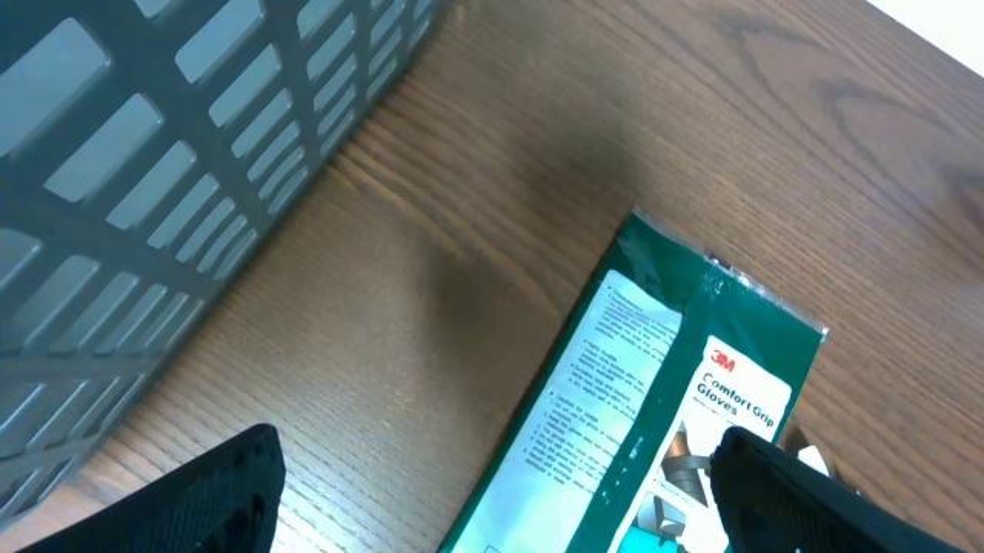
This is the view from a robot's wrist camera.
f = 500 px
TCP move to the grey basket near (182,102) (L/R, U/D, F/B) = Left 2.9 in, up 2.3 in, forward 2.1 in
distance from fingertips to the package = 8.4 in
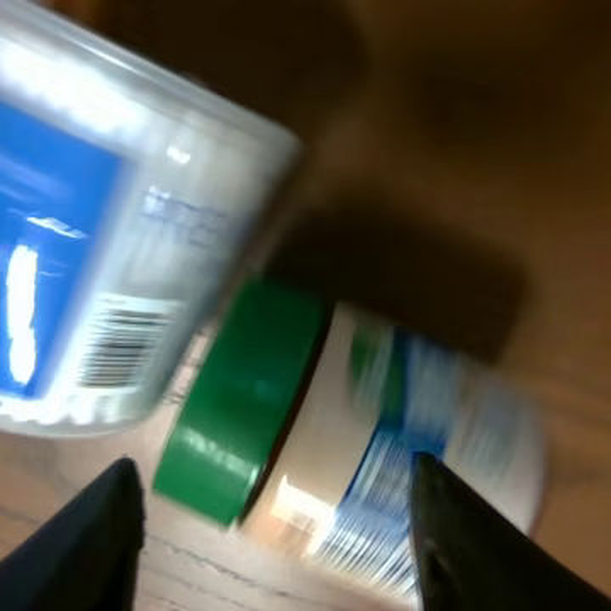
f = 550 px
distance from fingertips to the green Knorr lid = 1.0 in
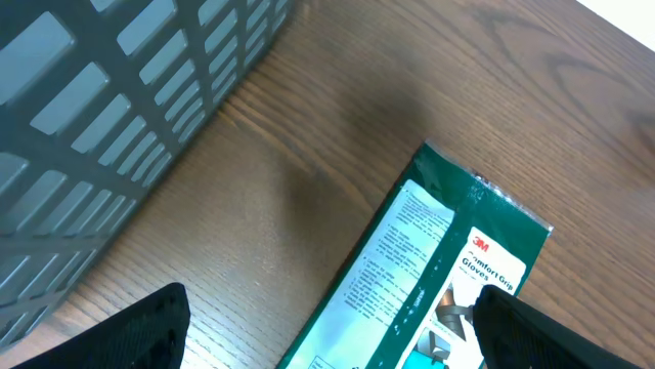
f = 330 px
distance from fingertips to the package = 8.4 in
